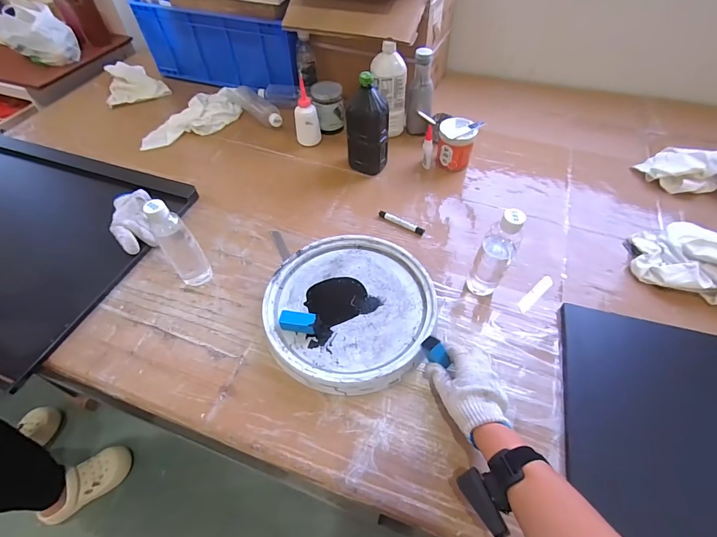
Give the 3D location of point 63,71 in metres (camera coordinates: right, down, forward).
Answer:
(-1.006, -0.673, 1.281)

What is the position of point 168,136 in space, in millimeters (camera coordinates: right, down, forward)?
(-524, -364, 1034)

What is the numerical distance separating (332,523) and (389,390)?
0.827 metres

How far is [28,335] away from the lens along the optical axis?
2.155ft

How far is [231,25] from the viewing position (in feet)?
3.465

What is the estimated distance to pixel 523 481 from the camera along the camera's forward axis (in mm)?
400

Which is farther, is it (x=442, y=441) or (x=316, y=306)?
(x=316, y=306)

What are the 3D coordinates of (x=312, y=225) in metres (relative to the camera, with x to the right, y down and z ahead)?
(-0.101, -0.094, 0.823)

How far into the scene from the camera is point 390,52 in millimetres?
888

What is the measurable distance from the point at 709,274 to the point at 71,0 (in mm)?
1903

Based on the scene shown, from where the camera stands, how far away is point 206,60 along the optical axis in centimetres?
117.4

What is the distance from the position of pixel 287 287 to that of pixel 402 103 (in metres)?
0.590

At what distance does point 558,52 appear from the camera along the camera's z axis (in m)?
1.305

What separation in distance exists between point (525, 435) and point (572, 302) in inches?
11.08

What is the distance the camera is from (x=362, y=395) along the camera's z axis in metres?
0.582

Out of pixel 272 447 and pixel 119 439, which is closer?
pixel 272 447

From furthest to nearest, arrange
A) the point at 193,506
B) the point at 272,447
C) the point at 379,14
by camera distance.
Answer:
the point at 193,506, the point at 379,14, the point at 272,447

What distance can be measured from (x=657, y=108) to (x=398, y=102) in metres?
0.822

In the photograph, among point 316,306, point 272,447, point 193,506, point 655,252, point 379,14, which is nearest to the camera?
point 272,447

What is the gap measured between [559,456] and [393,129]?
82.8cm

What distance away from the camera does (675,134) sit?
44.22 inches

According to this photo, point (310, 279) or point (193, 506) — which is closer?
point (310, 279)

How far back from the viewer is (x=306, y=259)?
0.729 m
